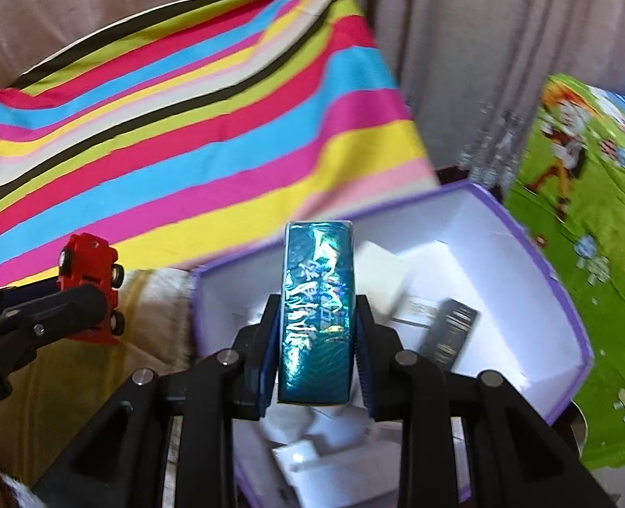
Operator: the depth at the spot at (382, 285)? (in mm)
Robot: approximately 231 mm
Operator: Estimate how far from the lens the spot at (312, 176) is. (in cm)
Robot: approximately 26.3 cm
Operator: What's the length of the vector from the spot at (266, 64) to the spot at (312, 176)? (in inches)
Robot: approximately 10.4 in
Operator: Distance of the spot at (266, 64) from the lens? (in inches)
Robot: approximately 15.0 in
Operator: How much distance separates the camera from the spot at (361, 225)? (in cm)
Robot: approximately 26.5 cm
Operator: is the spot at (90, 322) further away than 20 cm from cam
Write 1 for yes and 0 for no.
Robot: 0
